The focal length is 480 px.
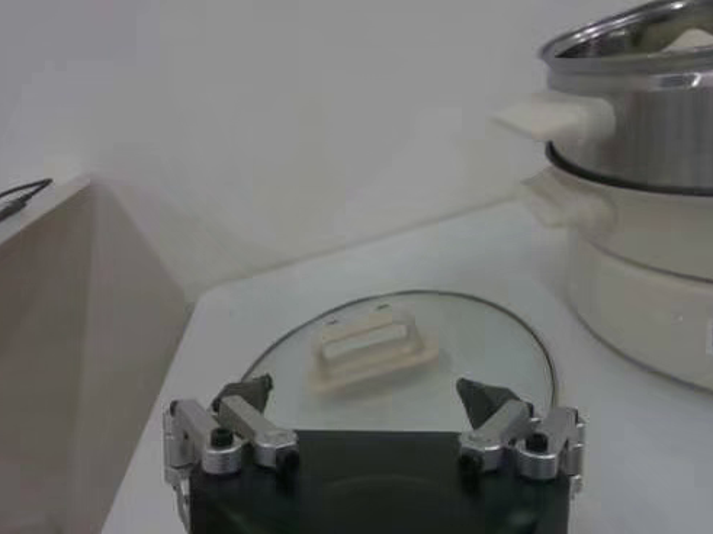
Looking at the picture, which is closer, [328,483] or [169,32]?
[328,483]

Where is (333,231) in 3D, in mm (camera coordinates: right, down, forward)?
(-33, -50, 667)

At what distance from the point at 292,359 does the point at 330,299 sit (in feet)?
0.36

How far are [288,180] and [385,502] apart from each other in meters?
0.54

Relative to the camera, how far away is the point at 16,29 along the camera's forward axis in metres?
0.53

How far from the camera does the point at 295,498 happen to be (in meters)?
0.13

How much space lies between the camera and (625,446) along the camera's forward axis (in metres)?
0.30

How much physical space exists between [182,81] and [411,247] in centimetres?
34.7

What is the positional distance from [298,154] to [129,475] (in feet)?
1.33

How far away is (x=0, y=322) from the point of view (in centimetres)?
69.1

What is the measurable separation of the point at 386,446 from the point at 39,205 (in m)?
0.50

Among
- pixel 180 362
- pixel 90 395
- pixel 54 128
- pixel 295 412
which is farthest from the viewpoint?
pixel 90 395

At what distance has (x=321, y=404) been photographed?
16.04 inches

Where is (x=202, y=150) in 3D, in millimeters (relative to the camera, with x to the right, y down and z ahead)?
(-197, -149, 606)

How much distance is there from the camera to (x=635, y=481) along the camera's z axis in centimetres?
28.2

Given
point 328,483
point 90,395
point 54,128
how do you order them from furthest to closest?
1. point 90,395
2. point 54,128
3. point 328,483

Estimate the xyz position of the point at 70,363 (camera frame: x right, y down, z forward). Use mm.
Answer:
(-447, 151, 732)

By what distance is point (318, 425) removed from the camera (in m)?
0.39

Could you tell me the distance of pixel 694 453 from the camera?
0.941 ft

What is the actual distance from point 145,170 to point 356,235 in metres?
0.29

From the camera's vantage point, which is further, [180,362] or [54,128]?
[54,128]

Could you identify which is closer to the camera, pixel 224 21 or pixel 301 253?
pixel 224 21

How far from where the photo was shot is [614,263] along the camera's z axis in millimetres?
329
